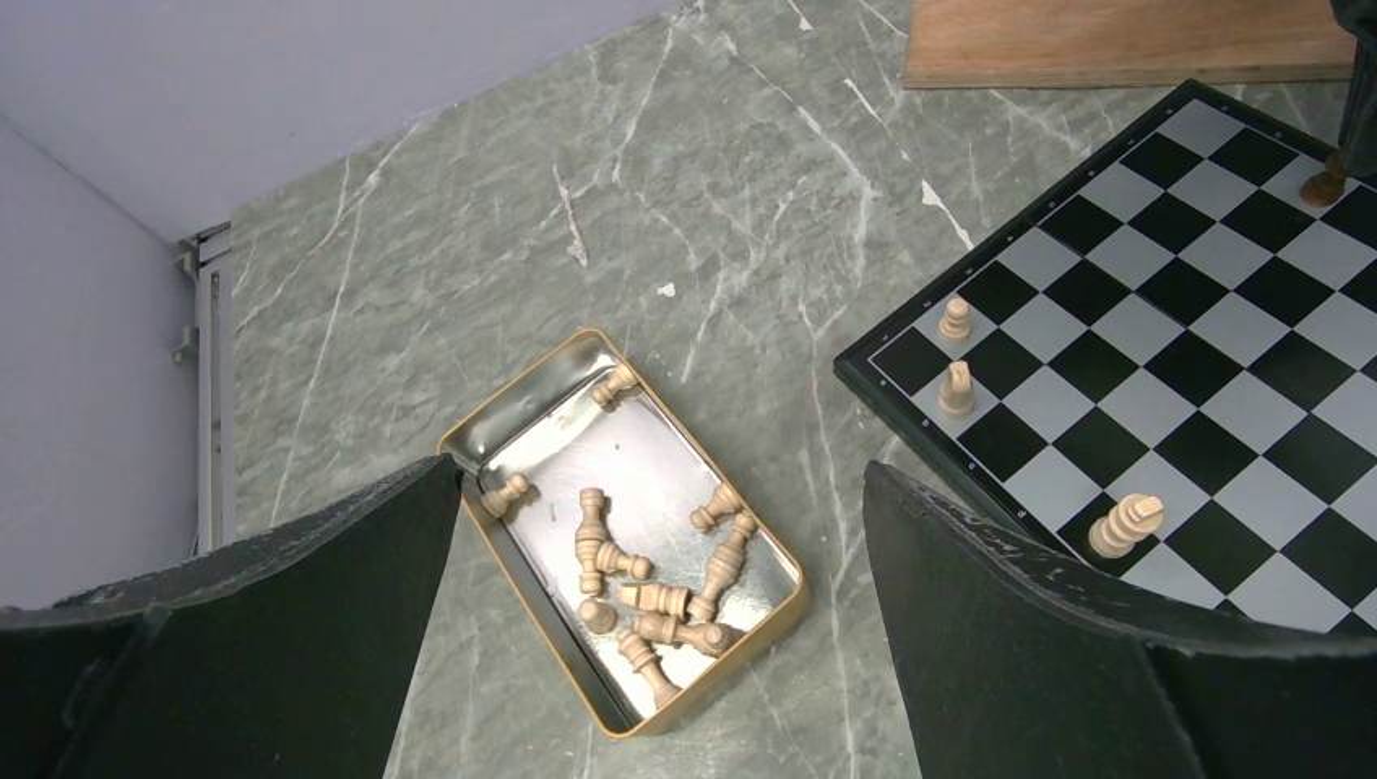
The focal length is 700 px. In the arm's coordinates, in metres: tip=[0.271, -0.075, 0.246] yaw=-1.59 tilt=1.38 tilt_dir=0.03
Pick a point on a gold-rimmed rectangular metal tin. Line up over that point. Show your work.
Gold-rimmed rectangular metal tin: at (543, 434)
Where the gripper would land: (769, 633)
Error right in the picture ~ -0.136 m
Error up in the picture ~ 0.124 m
Picture right, in the arm's axes = (cos(yaw), sin(yaw)) = (cos(-1.59), sin(-1.59)) = (-0.019, -1.000)
Picture up, in the arm's axes = (-sin(yaw), cos(yaw)) = (1.000, -0.019)
Move = error right * picture right + error up * picture up = -0.136 * (-0.019, -1.000) + 0.124 * (1.000, -0.019) = (0.127, 0.134) m
New position = tip + move = (0.271, -0.075) + (0.127, 0.134) = (0.398, 0.059) m
Length of the move = sqrt(0.127**2 + 0.134**2) = 0.185 m
Lined up before moving (within 0.02 m)? 0.185 >= 0.02, so no
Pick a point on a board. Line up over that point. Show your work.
Board: at (1168, 349)
Where the gripper would land: (769, 633)
Error right in the picture ~ 0.207 m
Error up in the picture ~ 0.133 m
Picture right, in the arm's axes = (cos(yaw), sin(yaw)) = (cos(-1.59), sin(-1.59)) = (-0.019, -1.000)
Picture up, in the arm's axes = (-sin(yaw), cos(yaw)) = (1.000, -0.019)
Move = error right * picture right + error up * picture up = 0.207 * (-0.019, -1.000) + 0.133 * (1.000, -0.019) = (0.129, -0.210) m
New position = tip + move = (0.271, -0.075) + (0.129, -0.210) = (0.400, -0.285) m
Length of the move = sqrt(0.129**2 + (-0.210)**2) = 0.246 m
Lined up before moving (within 0.02 m)? 0.246 >= 0.02, so no
